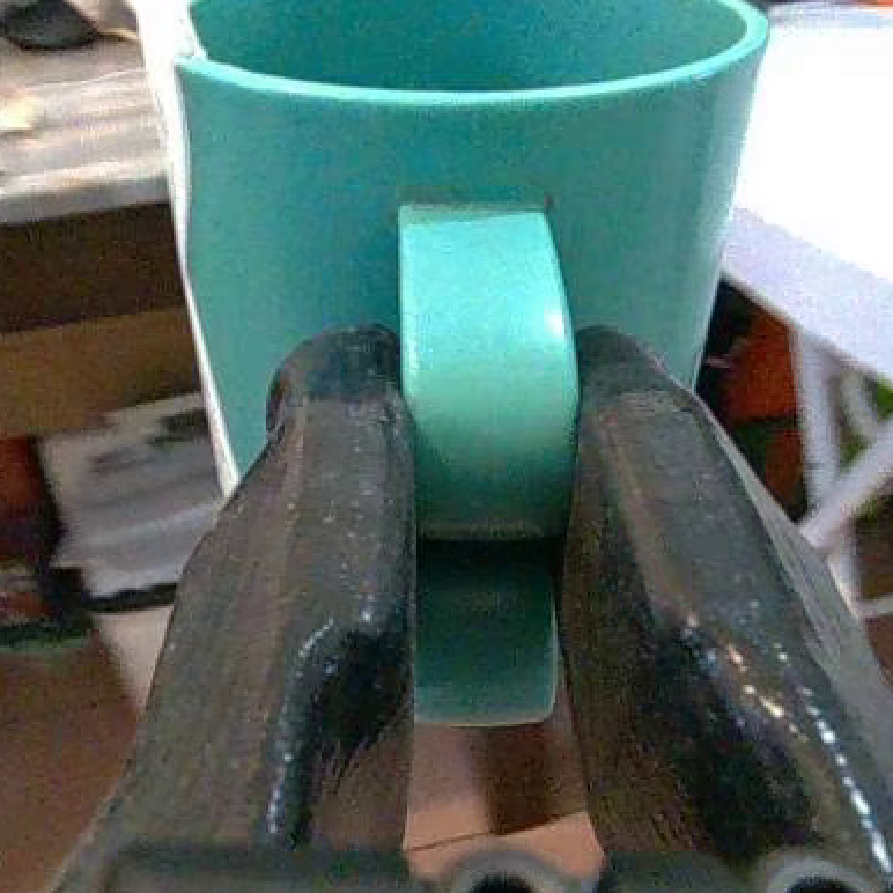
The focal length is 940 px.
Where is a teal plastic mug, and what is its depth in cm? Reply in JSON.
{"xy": [572, 93], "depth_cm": 8.8}
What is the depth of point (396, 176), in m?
0.09
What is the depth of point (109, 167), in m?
0.57
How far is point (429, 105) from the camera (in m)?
0.09
